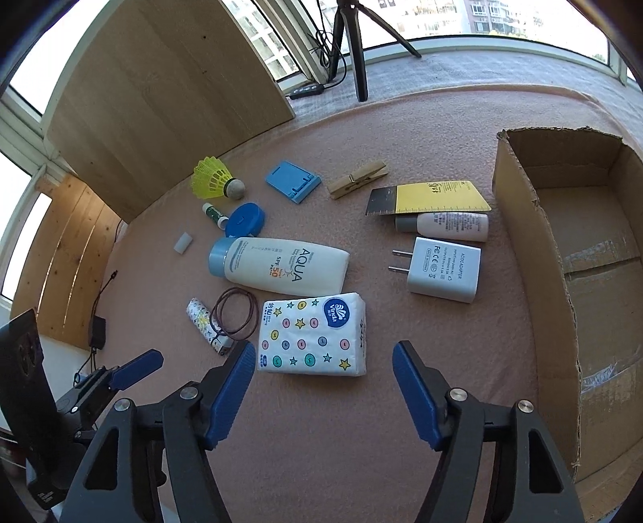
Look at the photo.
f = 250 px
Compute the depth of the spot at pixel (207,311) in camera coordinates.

Close to 23.9 centimeters.

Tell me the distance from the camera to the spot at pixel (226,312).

Somewhere near 23.6 centimeters.

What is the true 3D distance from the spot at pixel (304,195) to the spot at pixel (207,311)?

Looks like 15.7 centimeters.

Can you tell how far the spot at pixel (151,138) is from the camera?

Estimated at 33.4 centimeters.

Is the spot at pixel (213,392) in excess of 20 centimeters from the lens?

No.

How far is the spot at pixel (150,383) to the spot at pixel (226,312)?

About 17.7 centimeters, straight-line.

